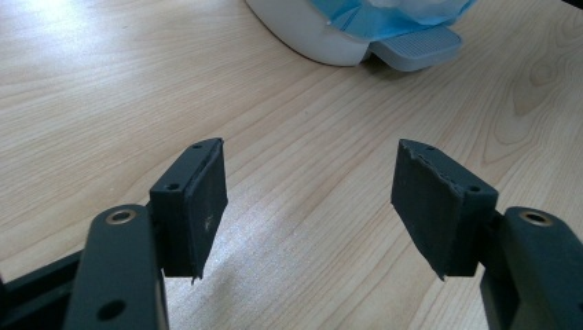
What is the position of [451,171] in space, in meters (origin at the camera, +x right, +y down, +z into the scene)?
(0.045, 0.002, 0.083)

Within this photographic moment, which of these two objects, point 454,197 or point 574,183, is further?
point 574,183

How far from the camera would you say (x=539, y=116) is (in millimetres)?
235

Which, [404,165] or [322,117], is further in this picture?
[322,117]

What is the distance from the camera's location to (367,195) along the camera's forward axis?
0.553ft

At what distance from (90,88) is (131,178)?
0.244 ft

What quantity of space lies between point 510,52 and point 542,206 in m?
0.179

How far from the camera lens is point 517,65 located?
275mm

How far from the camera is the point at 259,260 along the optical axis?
0.140 m

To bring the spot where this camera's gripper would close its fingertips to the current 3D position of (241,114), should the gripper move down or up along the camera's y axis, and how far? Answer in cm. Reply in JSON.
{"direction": "up", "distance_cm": 3.4}

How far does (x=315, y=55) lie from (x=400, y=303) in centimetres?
17.3

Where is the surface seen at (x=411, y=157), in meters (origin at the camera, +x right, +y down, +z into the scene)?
(0.039, -0.003, 0.096)

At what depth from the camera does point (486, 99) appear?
0.778ft

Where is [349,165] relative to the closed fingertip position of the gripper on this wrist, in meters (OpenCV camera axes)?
(0.025, -0.002, 0.067)

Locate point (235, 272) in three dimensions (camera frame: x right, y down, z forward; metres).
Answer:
(-0.025, 0.049, 0.135)

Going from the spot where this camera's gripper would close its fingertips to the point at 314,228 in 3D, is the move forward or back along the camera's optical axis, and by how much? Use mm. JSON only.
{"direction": "forward", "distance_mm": 41}

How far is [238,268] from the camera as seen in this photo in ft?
0.447

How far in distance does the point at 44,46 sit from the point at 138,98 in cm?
8.1

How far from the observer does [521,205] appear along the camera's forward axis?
18.1 centimetres

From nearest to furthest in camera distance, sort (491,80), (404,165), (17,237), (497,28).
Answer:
(404,165), (17,237), (491,80), (497,28)

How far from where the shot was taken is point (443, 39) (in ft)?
0.719

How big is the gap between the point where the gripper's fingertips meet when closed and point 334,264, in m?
0.057

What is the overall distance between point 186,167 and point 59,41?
194 millimetres

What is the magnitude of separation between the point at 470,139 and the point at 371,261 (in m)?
0.124

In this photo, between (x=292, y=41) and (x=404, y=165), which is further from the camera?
(x=292, y=41)

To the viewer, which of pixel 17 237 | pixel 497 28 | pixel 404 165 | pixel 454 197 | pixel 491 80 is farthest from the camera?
pixel 497 28

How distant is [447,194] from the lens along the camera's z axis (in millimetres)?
78
